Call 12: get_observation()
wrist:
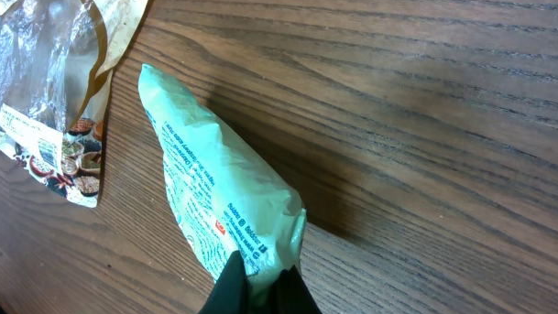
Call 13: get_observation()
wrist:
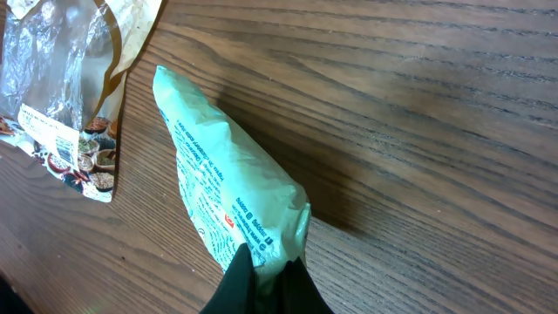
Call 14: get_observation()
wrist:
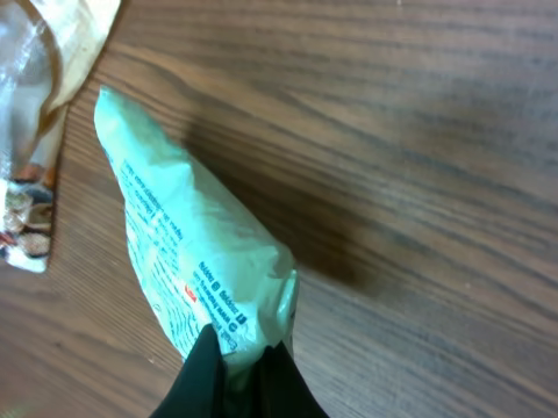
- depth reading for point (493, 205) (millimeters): 135
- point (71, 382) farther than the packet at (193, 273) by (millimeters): 154
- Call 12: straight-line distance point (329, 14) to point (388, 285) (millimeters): 132
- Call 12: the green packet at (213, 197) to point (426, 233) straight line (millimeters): 97
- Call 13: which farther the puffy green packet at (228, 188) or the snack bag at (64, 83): snack bag
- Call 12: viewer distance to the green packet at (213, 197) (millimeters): 99
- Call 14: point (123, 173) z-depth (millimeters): 123
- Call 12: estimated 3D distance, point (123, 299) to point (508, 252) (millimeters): 263
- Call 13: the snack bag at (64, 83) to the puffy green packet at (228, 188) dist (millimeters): 172
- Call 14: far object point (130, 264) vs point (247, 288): point (130, 264)
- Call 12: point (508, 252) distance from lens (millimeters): 121
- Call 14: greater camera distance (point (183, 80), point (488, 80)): point (183, 80)
